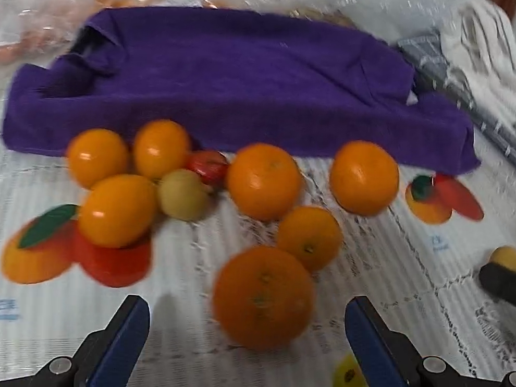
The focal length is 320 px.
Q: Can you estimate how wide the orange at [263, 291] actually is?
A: 3.8 centimeters.
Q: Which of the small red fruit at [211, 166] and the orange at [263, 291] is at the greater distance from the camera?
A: The small red fruit.
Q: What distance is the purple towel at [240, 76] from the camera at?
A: 25.8 centimeters.
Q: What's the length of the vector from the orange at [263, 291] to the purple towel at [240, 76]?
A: 20.7 centimeters.
